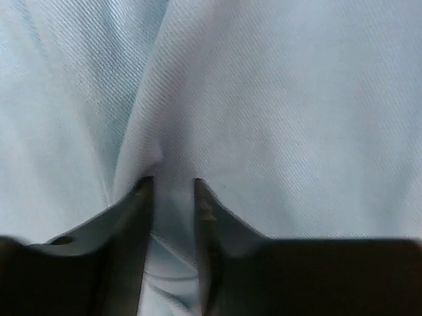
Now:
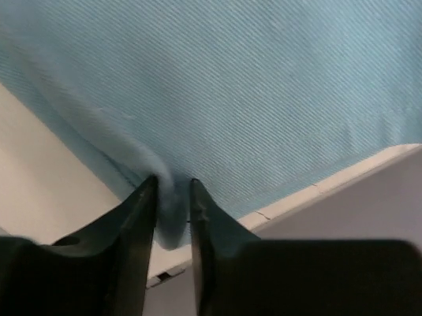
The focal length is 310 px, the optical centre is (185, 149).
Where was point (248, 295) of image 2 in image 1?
on the gripper
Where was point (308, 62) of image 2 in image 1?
hidden
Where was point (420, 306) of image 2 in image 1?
on the gripper
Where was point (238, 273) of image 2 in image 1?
on the gripper
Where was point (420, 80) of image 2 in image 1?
hidden
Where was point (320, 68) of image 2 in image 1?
hidden
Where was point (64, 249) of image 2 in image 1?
on the gripper
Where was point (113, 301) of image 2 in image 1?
on the gripper
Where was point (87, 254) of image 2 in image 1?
on the gripper
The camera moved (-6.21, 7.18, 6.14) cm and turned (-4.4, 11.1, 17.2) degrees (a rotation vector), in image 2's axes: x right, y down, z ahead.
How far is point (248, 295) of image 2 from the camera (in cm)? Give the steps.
Same point in image 1: it moves with the camera, so can't triangulate
Estimated depth: about 3.0 cm
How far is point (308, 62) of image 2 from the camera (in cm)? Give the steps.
Same point in image 1: hidden, so can't triangulate
Estimated depth: about 13.3 cm
